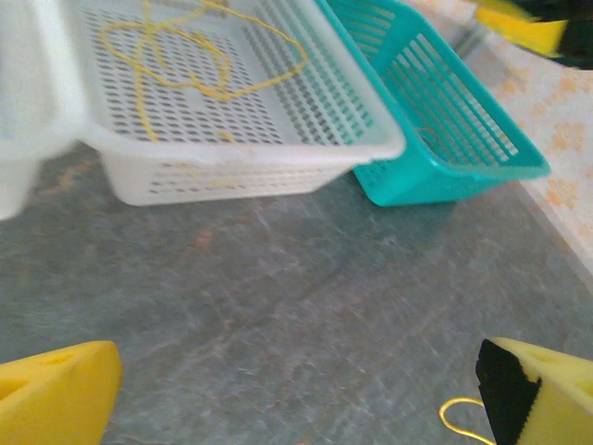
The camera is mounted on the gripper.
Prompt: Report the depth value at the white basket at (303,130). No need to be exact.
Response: Estimated at 0.40 m.

